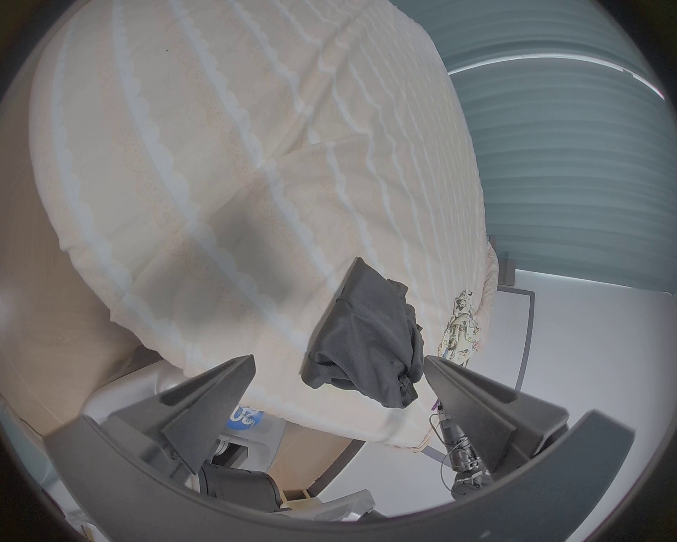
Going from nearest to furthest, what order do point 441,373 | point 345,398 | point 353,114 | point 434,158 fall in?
point 441,373, point 353,114, point 345,398, point 434,158

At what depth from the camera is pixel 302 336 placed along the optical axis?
19.3 centimetres

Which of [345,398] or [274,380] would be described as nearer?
[274,380]

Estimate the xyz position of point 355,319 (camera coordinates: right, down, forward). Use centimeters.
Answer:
(2.0, 5.5, 20.6)

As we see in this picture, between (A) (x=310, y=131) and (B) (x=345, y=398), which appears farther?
(B) (x=345, y=398)

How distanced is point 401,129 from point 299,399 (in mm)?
471

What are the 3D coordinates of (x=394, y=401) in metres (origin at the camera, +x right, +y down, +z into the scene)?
(0.095, 0.221, 0.265)

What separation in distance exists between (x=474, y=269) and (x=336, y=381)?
3.150 feet

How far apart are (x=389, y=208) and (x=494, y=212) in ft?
5.37

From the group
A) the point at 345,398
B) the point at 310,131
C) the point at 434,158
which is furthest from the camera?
the point at 434,158

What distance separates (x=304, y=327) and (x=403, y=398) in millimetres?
275

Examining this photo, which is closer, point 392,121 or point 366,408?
point 392,121

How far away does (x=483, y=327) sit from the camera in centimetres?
97.0

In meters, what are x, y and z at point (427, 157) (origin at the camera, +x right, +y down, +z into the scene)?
(0.210, -0.267, 0.364)

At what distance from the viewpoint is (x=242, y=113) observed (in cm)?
11.9

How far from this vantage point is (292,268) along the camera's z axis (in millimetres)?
178

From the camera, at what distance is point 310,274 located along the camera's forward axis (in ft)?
0.63

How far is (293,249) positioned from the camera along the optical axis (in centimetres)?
17.6

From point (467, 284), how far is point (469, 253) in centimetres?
14.6

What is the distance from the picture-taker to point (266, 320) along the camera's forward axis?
0.17m

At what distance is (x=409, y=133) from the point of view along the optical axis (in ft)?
0.99

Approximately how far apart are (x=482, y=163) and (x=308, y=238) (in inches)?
64.04

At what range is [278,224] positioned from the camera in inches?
6.42
